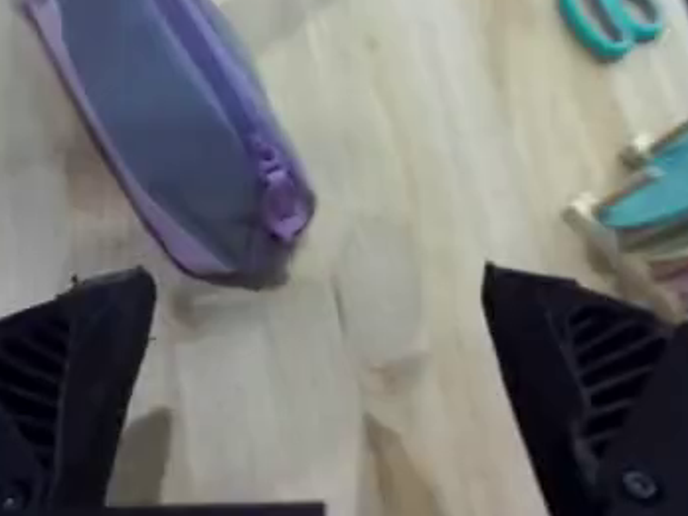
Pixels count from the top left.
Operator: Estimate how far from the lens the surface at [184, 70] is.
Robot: Approximately 32.0 cm.
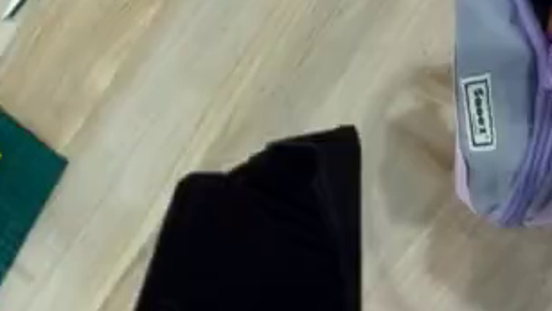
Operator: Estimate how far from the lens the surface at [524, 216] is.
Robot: Approximately 33.0 cm.
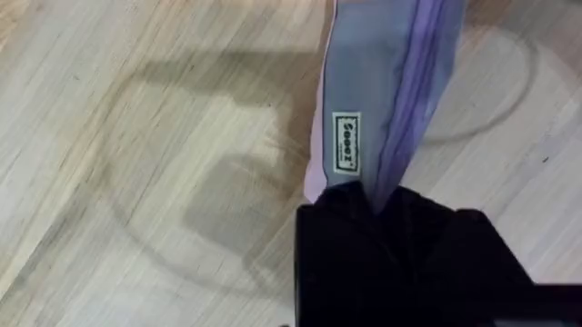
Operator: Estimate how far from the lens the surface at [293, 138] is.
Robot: Approximately 25.7 cm.
